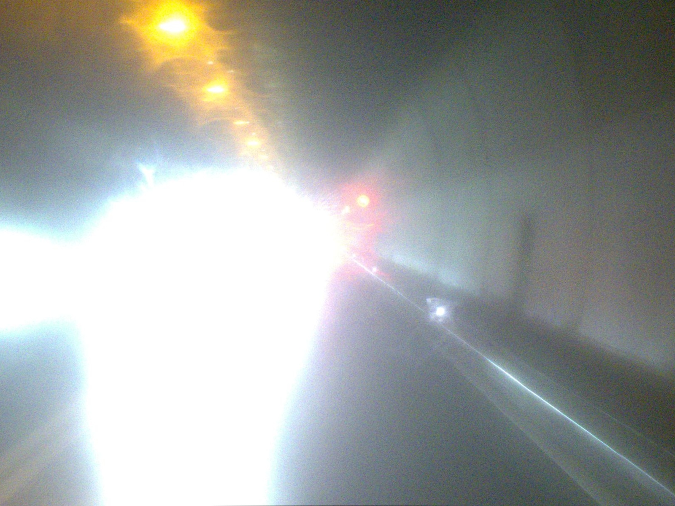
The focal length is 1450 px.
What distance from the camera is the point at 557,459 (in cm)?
964

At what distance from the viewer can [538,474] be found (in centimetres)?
959

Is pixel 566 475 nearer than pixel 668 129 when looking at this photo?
Yes

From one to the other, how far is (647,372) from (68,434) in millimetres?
5963

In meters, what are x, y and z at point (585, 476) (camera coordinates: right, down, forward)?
(1.52, 1.36, 8.87)

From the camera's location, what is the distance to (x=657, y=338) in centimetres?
1397

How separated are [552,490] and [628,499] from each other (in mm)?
677

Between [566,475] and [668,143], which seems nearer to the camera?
[566,475]

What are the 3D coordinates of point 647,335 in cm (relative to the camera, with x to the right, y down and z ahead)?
(312, 83, 1460)

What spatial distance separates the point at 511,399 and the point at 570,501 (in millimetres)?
4454

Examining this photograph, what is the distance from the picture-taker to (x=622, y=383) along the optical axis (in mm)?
13289

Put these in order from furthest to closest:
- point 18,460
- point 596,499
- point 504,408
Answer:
point 504,408
point 18,460
point 596,499

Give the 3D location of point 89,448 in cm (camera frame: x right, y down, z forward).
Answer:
(-173, 135, 1007)

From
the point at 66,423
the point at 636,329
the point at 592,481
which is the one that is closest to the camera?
the point at 592,481

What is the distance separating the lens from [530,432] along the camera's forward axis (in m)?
10.9

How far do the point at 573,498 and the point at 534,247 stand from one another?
15.4 metres

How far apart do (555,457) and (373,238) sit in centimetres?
2299

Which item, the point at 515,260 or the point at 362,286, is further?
the point at 362,286

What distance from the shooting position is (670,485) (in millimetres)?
7985

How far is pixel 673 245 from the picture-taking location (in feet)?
43.2

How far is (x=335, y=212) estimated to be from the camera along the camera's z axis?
32679 millimetres

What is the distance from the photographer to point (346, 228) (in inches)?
1286

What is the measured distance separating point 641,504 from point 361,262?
81.1 ft
